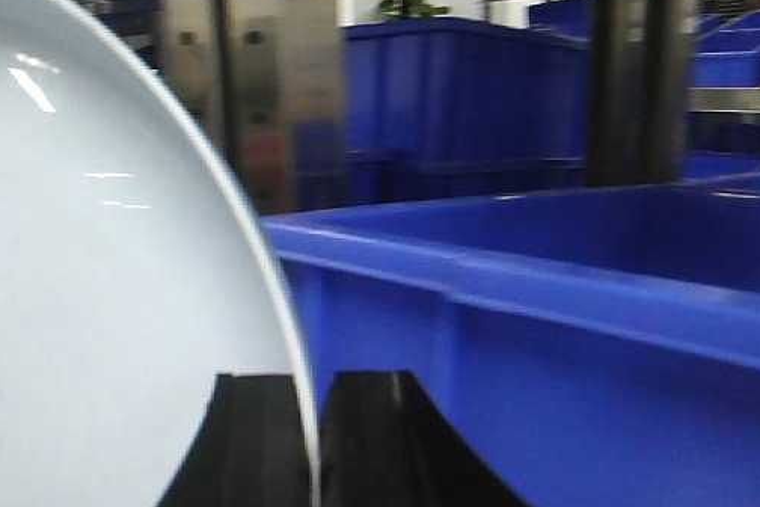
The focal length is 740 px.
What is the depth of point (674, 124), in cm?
91.9
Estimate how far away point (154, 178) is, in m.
0.149
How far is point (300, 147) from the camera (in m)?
0.470
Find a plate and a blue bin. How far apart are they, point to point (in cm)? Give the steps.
Plate: pixel (53, 267), depth ≈ 15.8 cm
Blue bin: pixel (441, 86), depth ≈ 86.7 cm
Difference across the image ≈ 26.5 cm
Depth difference = 86.7 − 15.8 = 70.9 cm
Total distance = √(difference across the image² + depth difference²) = √(26.5² + 70.9²) = 75.7 cm
